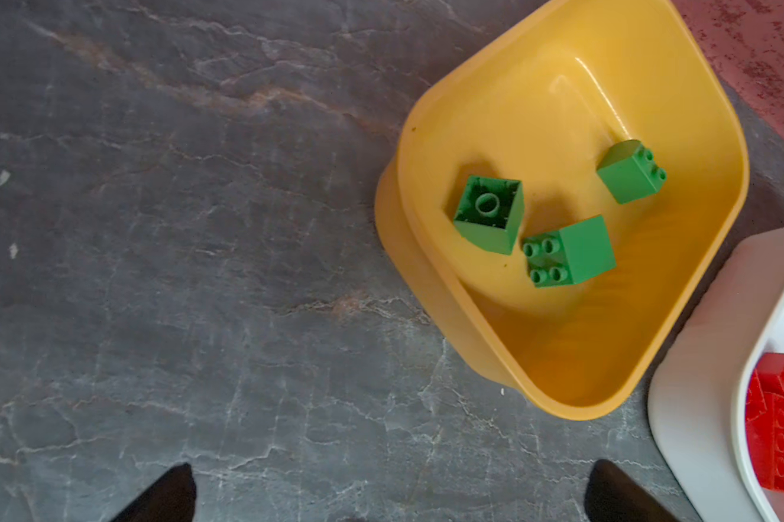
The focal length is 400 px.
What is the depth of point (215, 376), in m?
0.18
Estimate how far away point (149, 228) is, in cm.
18.4
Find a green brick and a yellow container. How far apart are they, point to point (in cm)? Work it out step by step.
Green brick: pixel (633, 178), depth ≈ 28.0 cm
Yellow container: pixel (598, 74), depth ≈ 30.0 cm
Gap across the image ≈ 7.8 cm
Depth gap = 30.0 - 28.0 = 2.0 cm
Total distance = √(gap across the image² + depth gap²) = √(7.8² + 2.0²) = 8.1 cm
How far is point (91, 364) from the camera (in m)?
0.17
